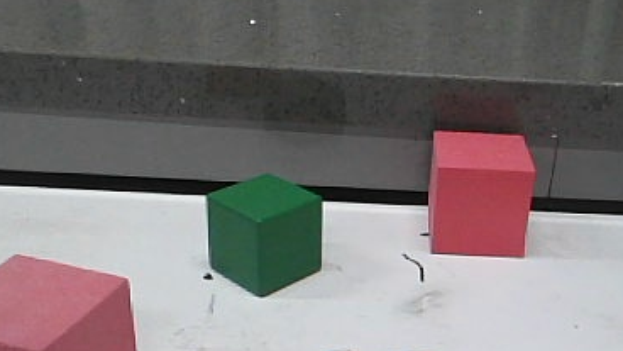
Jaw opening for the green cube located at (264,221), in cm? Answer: 6.3 centimeters
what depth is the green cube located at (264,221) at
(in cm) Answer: 44.6 centimeters
